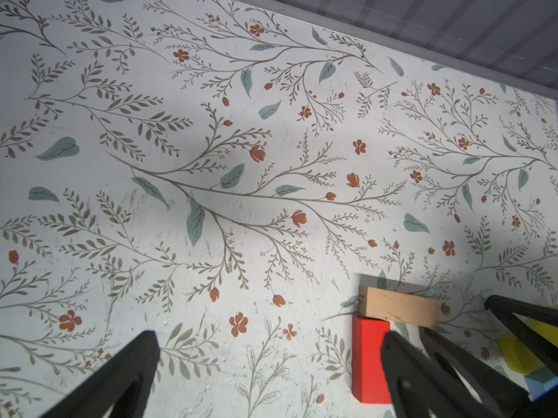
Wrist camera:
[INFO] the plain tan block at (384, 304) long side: 78 millimetres
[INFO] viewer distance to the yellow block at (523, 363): 228 millimetres
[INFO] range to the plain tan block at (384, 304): 214 millimetres
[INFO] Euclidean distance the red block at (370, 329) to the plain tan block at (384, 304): 25 millimetres
